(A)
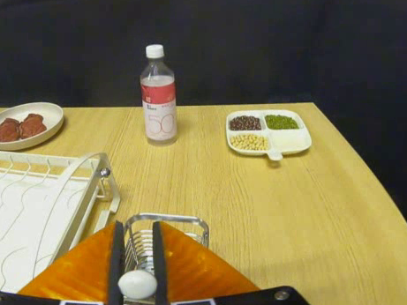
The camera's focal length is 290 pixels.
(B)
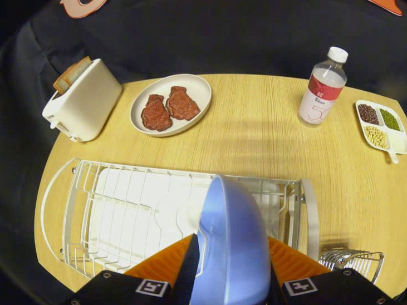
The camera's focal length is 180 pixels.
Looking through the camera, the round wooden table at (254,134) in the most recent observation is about 0.328 metres away.
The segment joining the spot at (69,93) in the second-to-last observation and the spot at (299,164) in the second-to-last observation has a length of 0.594 metres.
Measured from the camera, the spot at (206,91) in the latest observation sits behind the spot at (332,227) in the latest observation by 0.171 metres.
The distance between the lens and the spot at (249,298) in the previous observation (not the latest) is 0.081 metres.
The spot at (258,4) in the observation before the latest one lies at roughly 0.543 metres from the camera.
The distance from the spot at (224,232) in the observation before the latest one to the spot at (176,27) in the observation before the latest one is 0.494 metres.
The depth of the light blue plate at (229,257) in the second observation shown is 0.076 metres.
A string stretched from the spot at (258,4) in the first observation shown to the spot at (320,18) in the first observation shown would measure 0.154 metres.
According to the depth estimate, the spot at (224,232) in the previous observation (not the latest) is 0.332 metres from the camera.
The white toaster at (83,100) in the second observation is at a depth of 0.334 metres.
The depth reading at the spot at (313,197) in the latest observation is 0.157 metres.
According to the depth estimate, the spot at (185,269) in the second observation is 0.089 metres from the camera.
